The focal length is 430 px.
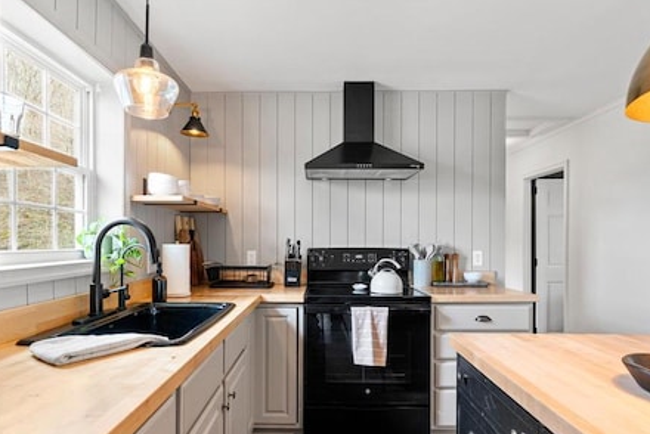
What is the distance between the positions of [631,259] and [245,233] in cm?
321

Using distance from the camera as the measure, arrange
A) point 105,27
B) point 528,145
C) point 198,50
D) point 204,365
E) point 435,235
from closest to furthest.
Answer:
point 204,365 → point 105,27 → point 198,50 → point 435,235 → point 528,145

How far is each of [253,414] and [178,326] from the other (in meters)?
0.87

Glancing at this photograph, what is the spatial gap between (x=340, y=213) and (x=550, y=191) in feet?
10.8

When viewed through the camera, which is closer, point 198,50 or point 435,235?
point 198,50

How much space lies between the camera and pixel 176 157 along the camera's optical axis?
9.72 feet

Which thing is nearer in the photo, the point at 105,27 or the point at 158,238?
the point at 105,27

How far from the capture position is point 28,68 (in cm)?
168

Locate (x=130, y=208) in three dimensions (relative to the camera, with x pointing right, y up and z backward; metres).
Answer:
(-1.03, 0.04, -2.20)

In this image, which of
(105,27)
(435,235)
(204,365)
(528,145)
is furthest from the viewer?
(528,145)

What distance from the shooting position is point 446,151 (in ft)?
11.0

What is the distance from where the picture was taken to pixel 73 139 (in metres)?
2.01

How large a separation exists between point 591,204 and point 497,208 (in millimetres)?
1633

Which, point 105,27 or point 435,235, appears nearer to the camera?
point 105,27

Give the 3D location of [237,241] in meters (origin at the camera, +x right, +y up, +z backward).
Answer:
(-0.69, -0.19, -3.27)

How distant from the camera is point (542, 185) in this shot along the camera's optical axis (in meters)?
5.34

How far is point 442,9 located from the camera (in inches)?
87.8

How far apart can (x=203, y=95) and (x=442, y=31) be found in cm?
184

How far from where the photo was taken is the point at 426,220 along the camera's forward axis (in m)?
3.33

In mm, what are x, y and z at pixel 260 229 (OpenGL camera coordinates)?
(-505, -100, -3287)

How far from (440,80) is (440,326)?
174cm

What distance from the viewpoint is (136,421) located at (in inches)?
33.0

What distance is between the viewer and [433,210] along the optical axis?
10.9 ft
